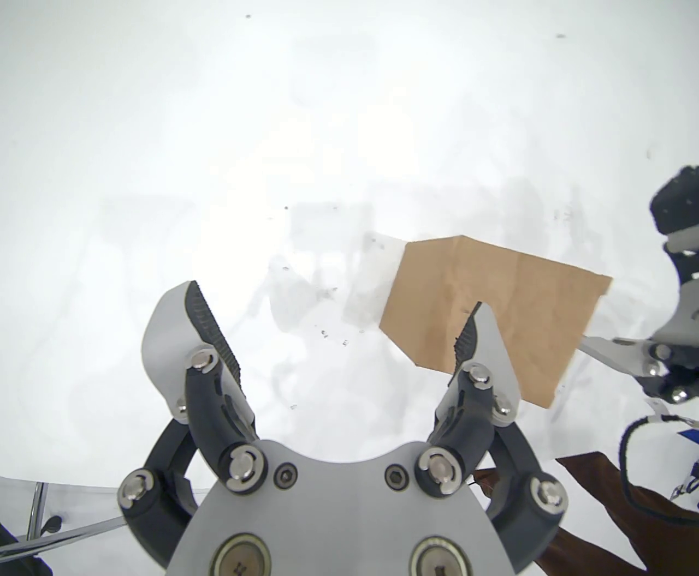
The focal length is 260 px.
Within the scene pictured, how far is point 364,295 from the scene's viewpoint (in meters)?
0.232

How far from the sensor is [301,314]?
0.746 ft

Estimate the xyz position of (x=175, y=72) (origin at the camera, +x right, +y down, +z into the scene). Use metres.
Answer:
(-0.122, -0.164, 0.182)

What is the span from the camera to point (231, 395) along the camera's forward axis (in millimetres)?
82

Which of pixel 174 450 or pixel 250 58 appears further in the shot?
pixel 250 58

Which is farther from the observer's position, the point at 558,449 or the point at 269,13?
the point at 558,449

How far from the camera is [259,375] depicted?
0.231 meters

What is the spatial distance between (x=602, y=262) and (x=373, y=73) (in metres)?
0.297

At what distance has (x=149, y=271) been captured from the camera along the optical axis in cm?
20.4

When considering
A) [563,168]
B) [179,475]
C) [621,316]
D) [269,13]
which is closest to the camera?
[179,475]

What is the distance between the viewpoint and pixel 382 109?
0.679 ft

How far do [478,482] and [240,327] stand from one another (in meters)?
1.248

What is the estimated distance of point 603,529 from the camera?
141.4cm

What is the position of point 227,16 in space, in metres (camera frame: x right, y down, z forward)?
(-0.084, -0.207, 0.179)

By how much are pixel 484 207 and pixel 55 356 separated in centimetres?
39.6

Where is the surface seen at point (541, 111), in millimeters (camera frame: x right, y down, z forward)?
(186, -168, 225)

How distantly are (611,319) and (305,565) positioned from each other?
39.3 centimetres

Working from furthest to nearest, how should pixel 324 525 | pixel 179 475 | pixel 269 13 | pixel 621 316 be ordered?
pixel 621 316
pixel 269 13
pixel 179 475
pixel 324 525

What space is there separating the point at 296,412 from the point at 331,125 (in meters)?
0.250

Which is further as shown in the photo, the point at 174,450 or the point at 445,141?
the point at 445,141

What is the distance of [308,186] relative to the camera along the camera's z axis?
21.0 centimetres

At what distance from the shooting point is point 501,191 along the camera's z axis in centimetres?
23.3

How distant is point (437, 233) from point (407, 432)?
19.9cm
